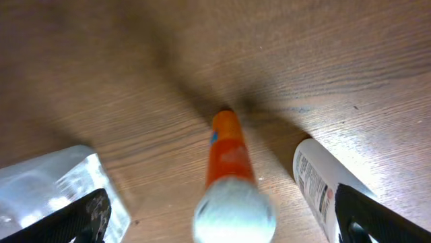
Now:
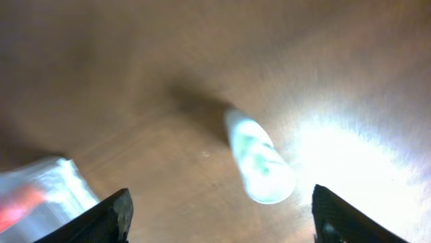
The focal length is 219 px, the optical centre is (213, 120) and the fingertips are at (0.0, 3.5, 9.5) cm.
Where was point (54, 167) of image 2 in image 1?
[81, 165]
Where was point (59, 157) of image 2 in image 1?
[84, 147]
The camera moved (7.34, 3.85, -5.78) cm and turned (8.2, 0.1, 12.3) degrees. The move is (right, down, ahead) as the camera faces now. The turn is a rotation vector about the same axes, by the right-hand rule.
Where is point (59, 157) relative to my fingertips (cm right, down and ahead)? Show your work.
Same point in image 1: (84, 147)
Lens distortion: small
Corrected for the turn = (84, 147) rotated by (-8.2, -0.1, -12.3) degrees = (91, 208)
Shift in y = 208 − 157 = 51 px
Pixels from centre = 208 − 120 = 88 px
Depth = (focal length × move down − pixels from centre × move ahead) / shift = (219 × 3.85 − 88 × (-5.78)) / 51 = (843.15 − (-508.64)) / 51 = 1351.79 / 51 = 26.5 cm
Right of the camera ≈ -18.8 cm
Down from the camera ≈ 4.5 cm
From the fingertips = (right, down, depth) − fingertips = (-18.8, 4.5, 26.5) − (0.0, 3.5, 9.5) = (-18.8, 1.0, 17.0) cm
Between the fingers? no
